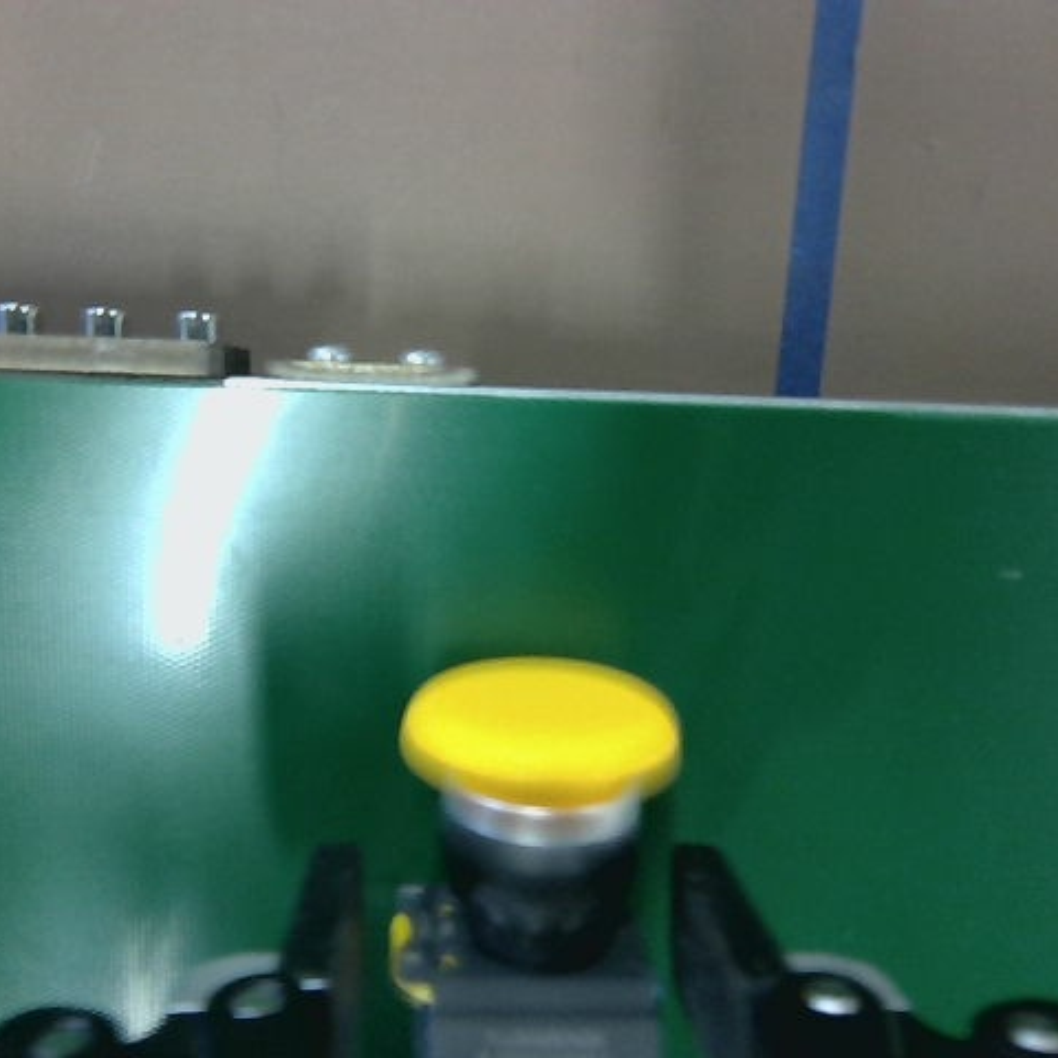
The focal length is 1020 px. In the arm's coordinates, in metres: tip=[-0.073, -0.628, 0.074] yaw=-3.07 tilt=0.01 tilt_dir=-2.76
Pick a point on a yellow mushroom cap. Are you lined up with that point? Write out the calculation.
Yellow mushroom cap: at (543, 735)
Where the gripper would land: (530, 899)
Error right in the image ≈ 0.001 m
Error up in the image ≈ 0.031 m
Image right, in the arm's axes = (cos(yaw), sin(yaw)) = (cos(-3.07), sin(-3.07)) = (-0.997, -0.072)
Image up, in the arm's axes = (-sin(yaw), cos(yaw)) = (0.072, -0.997)
Move = error right × image right + error up × image up = 0.001 × (-0.997, -0.072) + 0.031 × (0.072, -0.997) = (0.001, -0.031) m
New position = tip + move = (-0.073, -0.628) + (0.001, -0.031) = (-0.072, -0.659) m
Distance to move = √(0.001² + (-0.031)²) = 0.031 m
Lined up (within 0.02 m)? 0.031 ≥ 0.02, so no
